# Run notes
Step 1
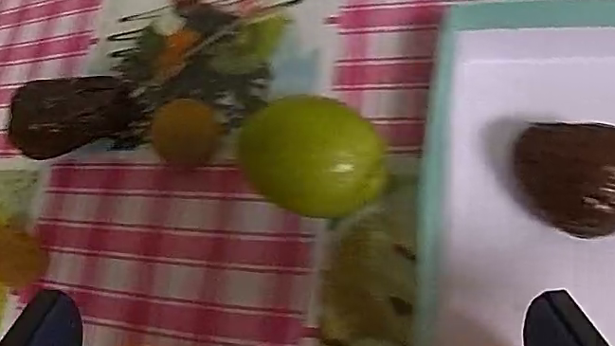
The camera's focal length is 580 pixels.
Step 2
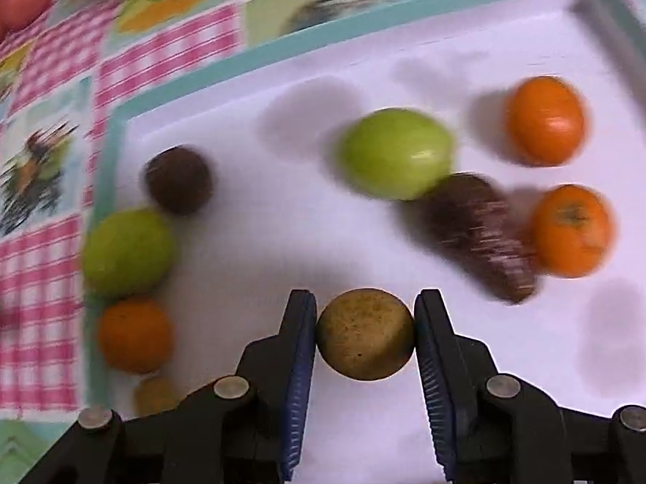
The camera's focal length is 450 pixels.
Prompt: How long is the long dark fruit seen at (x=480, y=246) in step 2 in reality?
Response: roughly 2.2 inches

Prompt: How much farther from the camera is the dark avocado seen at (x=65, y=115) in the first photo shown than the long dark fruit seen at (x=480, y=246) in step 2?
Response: 2.6 inches

